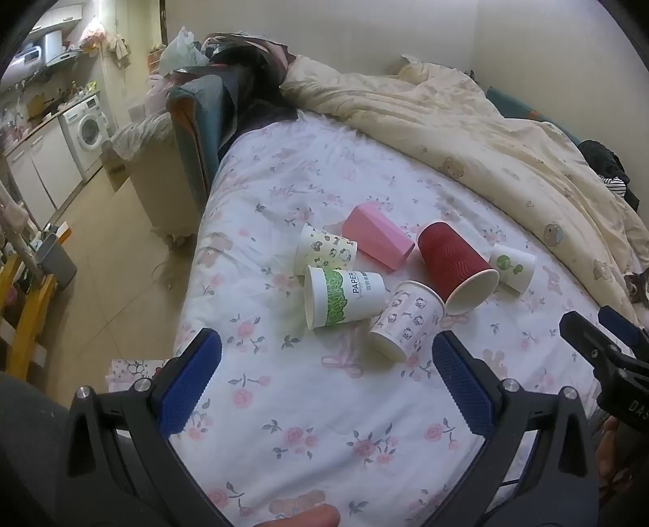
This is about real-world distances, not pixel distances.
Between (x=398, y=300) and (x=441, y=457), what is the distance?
18.6cm

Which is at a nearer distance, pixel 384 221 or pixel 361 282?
pixel 361 282

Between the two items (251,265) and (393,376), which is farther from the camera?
(251,265)

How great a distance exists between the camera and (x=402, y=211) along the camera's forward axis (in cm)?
45.2

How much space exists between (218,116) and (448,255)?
0.55 meters

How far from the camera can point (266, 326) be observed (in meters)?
0.28

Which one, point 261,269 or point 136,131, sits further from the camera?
point 136,131

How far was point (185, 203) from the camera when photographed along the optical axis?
0.76 metres

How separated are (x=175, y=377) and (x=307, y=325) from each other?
0.23 metres

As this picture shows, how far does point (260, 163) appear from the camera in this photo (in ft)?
1.63

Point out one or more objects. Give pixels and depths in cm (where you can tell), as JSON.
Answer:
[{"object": "washing machine", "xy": [87, 129]}, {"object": "green logo", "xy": [506, 264], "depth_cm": 31.8}, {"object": "tiled floor", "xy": [109, 283]}, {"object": "red ribbed cup", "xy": [454, 263], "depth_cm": 28.2}, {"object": "pink faceted cup", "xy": [377, 241], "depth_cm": 33.5}, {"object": "cat-print cup", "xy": [405, 320], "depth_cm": 23.9}]

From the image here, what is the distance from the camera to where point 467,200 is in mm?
476

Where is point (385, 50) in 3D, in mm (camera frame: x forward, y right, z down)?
(1114, 367, -1300)

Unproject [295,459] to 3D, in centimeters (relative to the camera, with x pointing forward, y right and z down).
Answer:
(17.7, -2.9, 18.6)

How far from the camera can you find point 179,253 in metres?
0.97

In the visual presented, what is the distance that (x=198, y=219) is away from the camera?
82.8 cm

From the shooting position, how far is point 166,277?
2.915 ft

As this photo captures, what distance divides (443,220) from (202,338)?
46.2 cm
